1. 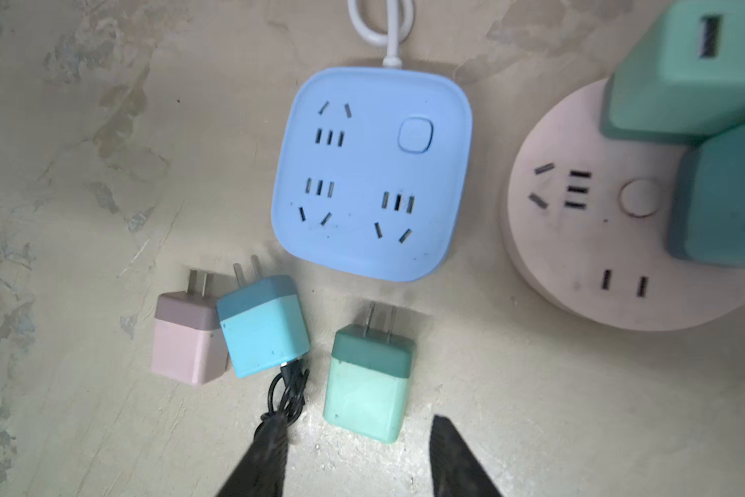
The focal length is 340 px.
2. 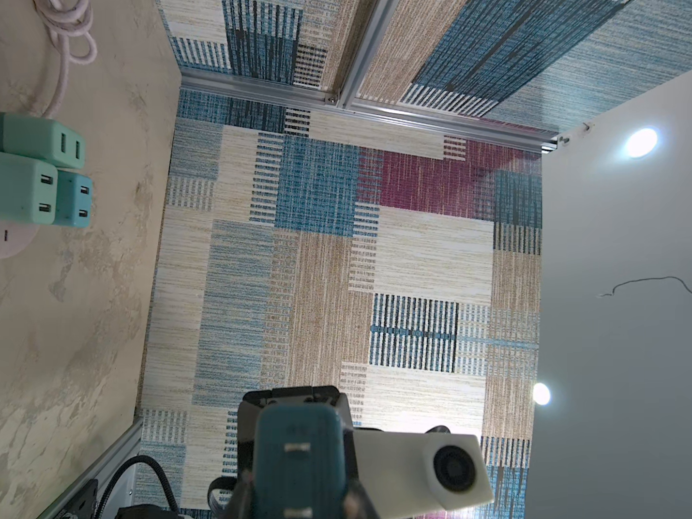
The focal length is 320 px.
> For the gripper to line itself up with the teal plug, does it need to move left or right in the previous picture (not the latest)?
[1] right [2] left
1
